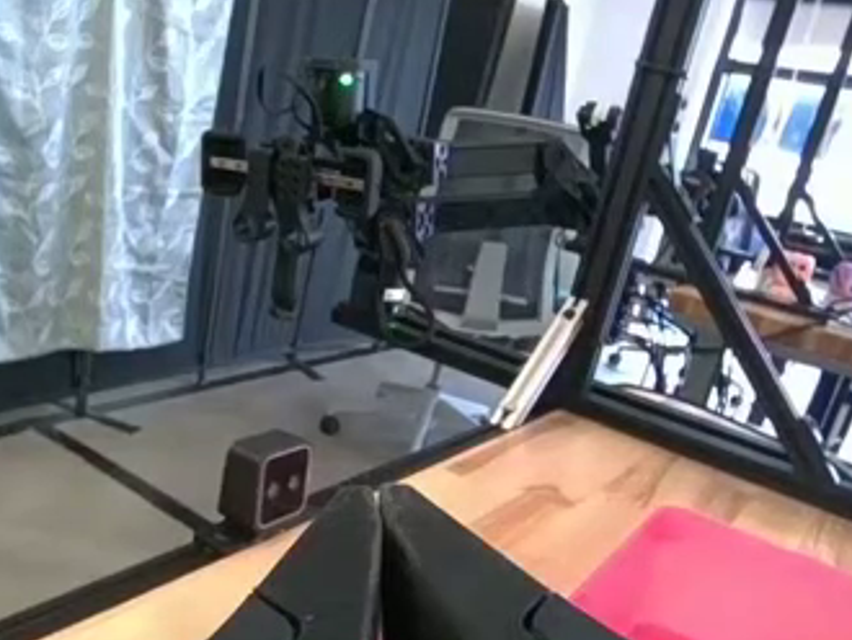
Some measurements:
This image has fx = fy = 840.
(1) how far do my fingers have to go to hit the pink bin at pixel (757, 618), each way
Answer in a sentence.
Solution: Using the gripper's own axes, the move from the fingertips to the pink bin at pixel (757, 618) is 9 inches to the right, 8 inches down and 11 inches forward.
